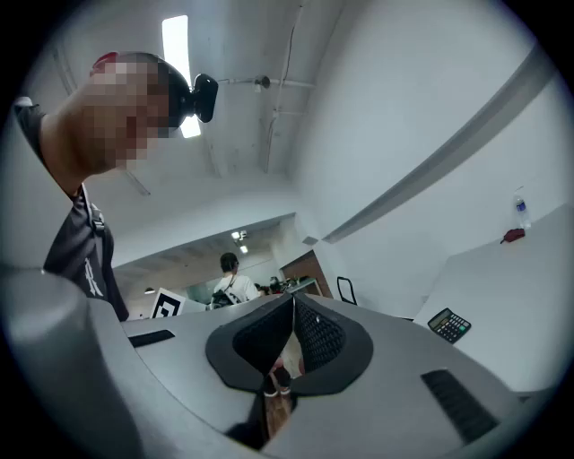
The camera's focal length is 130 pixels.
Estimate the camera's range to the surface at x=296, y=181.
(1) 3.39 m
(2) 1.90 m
(2)
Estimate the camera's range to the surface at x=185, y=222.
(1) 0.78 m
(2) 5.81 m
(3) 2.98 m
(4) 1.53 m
(4)
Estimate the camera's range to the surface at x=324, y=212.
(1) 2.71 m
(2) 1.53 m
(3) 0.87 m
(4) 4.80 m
(2)
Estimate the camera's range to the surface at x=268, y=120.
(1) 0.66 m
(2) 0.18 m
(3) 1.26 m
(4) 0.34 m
(3)
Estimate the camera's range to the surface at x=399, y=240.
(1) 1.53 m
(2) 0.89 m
(2)
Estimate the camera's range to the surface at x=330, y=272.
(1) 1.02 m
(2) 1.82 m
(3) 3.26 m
(2)
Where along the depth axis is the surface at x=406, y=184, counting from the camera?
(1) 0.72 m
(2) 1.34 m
(1)
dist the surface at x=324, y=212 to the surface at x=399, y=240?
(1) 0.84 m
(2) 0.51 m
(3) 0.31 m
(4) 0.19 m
(1)
